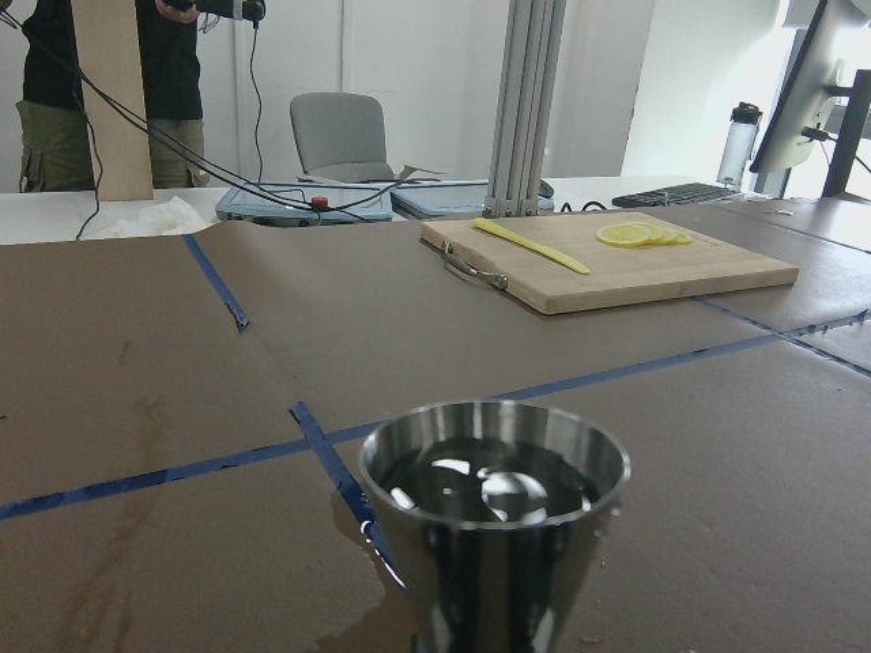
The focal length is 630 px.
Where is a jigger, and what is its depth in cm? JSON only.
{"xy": [491, 493], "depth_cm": 20.4}
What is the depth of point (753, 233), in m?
0.87
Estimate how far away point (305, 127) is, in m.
2.13
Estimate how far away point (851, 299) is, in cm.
63.5
